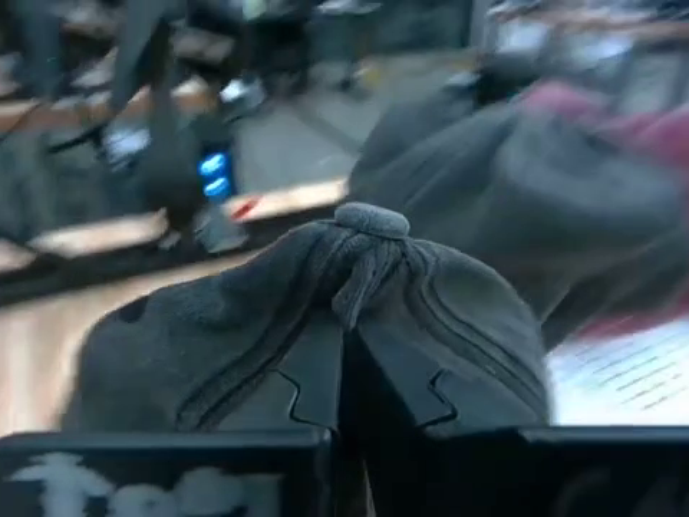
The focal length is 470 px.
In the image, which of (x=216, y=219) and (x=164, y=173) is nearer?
(x=164, y=173)

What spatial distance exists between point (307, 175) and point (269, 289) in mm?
2992

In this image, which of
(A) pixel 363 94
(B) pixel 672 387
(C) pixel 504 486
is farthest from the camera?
(A) pixel 363 94

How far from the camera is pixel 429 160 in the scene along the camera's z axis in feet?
0.801

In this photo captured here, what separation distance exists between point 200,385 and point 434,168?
0.569ft

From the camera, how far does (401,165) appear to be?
0.255m

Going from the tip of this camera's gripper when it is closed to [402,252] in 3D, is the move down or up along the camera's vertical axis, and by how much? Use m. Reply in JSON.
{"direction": "up", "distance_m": 0.019}

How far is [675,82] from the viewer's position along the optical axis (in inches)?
129.11

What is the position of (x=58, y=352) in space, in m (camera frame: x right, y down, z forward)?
(-0.323, 0.106, 0.500)

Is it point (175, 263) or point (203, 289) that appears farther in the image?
point (175, 263)

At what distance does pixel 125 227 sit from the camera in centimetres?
72.4

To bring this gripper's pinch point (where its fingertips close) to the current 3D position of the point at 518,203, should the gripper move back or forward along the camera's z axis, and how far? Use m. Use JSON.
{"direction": "forward", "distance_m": 0.110}

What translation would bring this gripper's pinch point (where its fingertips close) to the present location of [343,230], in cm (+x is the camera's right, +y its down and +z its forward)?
(-0.3, -2.4, 0.3)

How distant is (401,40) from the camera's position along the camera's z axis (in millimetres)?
4992

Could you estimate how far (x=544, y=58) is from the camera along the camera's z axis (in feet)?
11.646

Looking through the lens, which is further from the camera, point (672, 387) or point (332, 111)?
point (332, 111)

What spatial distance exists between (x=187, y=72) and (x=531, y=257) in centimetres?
24.7

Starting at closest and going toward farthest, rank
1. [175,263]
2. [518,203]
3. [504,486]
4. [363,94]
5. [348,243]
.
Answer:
[504,486], [348,243], [518,203], [175,263], [363,94]

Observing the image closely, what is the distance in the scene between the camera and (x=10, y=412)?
0.430 m

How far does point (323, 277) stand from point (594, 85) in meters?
3.724

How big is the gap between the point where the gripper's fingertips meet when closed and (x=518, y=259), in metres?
0.139

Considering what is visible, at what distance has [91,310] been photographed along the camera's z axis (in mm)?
562

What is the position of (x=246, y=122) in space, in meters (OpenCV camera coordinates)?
(-0.849, -1.166, 3.938)

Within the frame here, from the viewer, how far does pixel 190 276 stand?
628mm

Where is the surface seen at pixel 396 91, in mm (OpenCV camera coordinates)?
(524, -1706, 4778)

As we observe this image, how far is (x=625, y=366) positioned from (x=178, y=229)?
540 millimetres

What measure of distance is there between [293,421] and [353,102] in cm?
466.0
